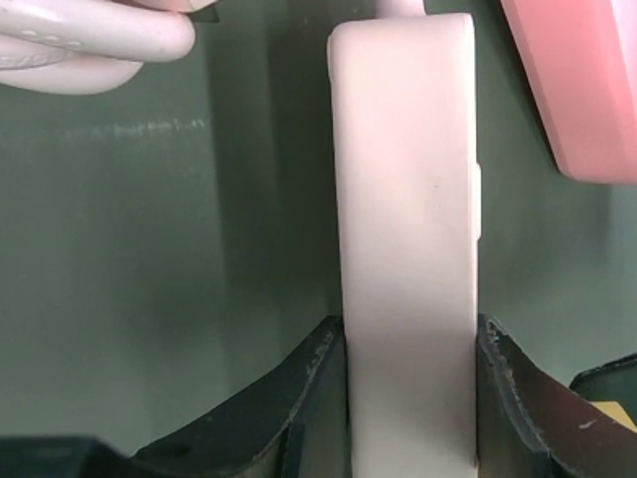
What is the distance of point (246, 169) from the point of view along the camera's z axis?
146 millimetres

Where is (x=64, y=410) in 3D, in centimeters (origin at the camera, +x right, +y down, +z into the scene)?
(-5.0, 3.5, 13.4)

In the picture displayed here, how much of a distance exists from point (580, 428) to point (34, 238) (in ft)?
0.336

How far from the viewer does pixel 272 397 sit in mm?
97

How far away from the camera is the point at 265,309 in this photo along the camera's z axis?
154 mm

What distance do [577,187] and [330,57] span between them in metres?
0.126

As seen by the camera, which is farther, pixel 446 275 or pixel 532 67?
pixel 532 67

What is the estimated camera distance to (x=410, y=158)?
118 mm

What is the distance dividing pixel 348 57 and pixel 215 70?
0.035m

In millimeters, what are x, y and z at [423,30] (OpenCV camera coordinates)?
(19, -38, 114)

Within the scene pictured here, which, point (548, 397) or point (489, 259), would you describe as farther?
point (489, 259)

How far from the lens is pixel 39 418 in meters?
0.132

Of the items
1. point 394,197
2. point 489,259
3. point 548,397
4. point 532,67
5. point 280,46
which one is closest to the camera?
point 548,397

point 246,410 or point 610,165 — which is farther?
point 610,165

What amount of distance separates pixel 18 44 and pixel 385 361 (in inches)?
3.23

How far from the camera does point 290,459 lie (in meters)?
0.084

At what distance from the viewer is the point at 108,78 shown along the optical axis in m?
0.116

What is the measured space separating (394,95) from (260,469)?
0.072 m

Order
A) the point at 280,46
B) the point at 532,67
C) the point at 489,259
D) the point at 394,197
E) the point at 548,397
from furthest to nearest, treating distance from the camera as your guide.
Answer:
the point at 489,259, the point at 532,67, the point at 280,46, the point at 394,197, the point at 548,397

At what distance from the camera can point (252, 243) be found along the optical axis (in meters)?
0.150

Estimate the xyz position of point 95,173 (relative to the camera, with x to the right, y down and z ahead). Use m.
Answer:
(-0.043, -0.013, 0.130)

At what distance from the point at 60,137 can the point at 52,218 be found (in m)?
0.015

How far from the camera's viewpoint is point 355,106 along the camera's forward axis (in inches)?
4.64
